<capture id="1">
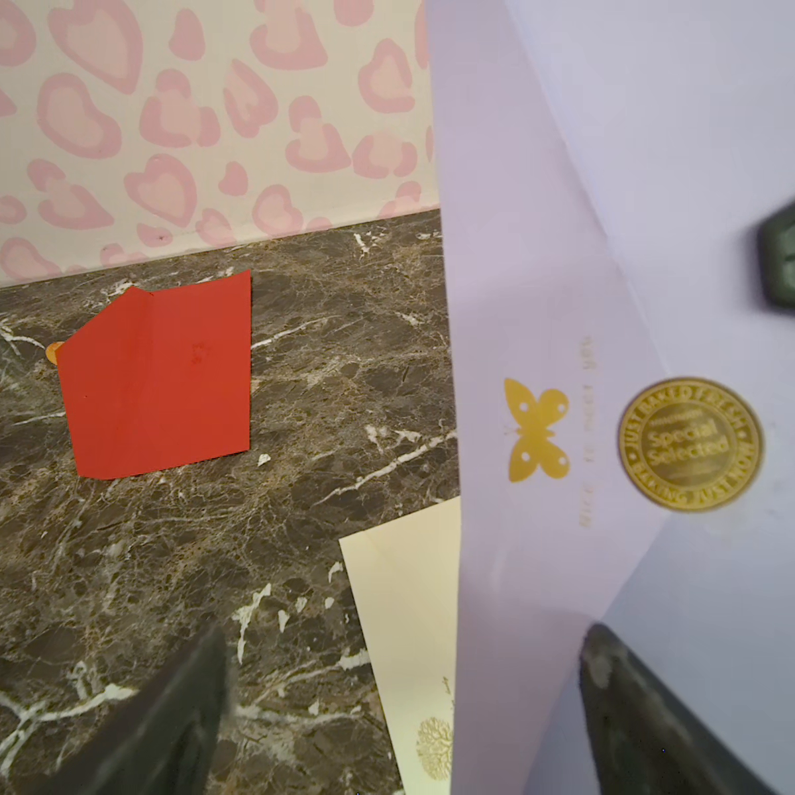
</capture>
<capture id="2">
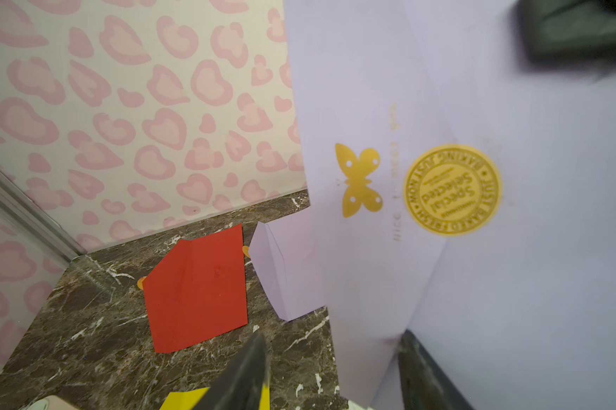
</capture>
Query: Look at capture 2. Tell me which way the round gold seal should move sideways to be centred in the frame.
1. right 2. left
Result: 2.
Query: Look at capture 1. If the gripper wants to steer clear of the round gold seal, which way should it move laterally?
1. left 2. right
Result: 1.
